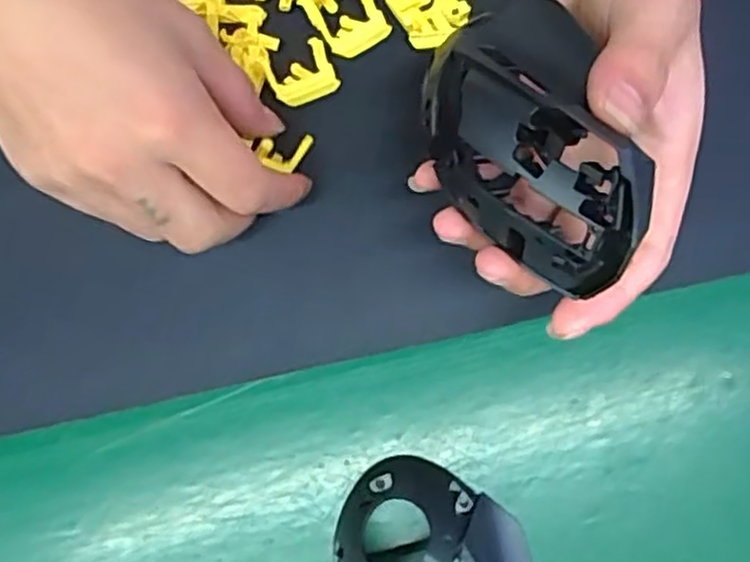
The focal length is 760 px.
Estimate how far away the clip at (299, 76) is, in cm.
33.9
